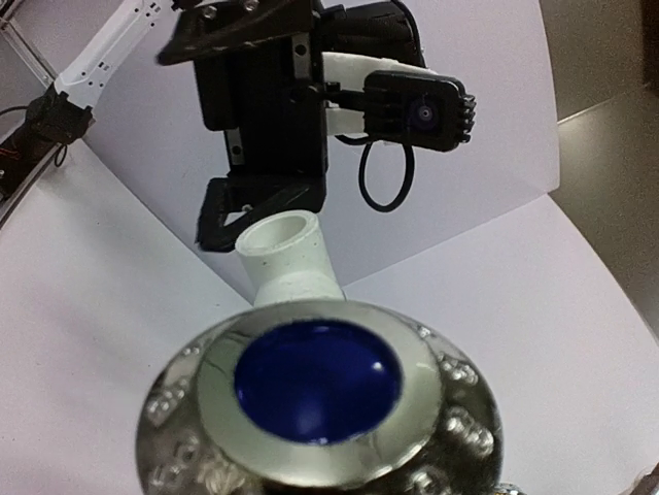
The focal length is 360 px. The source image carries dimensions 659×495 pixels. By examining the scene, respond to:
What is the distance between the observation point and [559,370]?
612 mm

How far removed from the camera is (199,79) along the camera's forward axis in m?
0.168

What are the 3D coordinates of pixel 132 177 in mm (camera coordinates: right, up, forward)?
(-415, 155, 692)

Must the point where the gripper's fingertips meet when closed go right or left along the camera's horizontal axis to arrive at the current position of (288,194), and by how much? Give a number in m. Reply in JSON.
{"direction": "left", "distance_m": 0.019}

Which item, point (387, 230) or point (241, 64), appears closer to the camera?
point (241, 64)

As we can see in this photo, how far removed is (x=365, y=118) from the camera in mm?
171

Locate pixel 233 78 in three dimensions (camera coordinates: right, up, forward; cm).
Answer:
(-4.8, 9.1, 17.2)

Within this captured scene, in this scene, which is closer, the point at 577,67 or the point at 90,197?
the point at 90,197

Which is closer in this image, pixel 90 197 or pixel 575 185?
pixel 90 197

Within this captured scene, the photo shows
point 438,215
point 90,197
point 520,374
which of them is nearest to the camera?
point 90,197

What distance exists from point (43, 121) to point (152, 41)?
0.264m

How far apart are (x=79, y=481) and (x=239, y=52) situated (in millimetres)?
505

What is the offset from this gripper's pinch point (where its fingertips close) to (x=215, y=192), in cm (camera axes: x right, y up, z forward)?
(-5.9, 8.1, 8.8)

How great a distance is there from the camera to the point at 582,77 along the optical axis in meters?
0.993

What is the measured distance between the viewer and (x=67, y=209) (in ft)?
1.634

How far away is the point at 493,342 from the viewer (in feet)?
2.400

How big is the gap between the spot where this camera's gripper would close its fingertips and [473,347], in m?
0.763

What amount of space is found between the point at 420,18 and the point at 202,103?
0.564 meters

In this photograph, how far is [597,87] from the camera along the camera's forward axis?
3.335ft

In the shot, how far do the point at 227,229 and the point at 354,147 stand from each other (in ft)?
2.078

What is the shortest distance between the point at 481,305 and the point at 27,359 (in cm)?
90.4

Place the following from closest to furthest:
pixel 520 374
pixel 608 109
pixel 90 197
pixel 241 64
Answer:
pixel 241 64 → pixel 90 197 → pixel 520 374 → pixel 608 109

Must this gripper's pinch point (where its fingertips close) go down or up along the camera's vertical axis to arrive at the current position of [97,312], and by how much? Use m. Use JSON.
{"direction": "down", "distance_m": 0.052}

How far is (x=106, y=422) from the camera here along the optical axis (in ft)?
1.328

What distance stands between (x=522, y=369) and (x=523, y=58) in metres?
0.679

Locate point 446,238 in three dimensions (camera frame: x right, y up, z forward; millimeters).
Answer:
(358, 28, 981)

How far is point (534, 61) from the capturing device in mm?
616
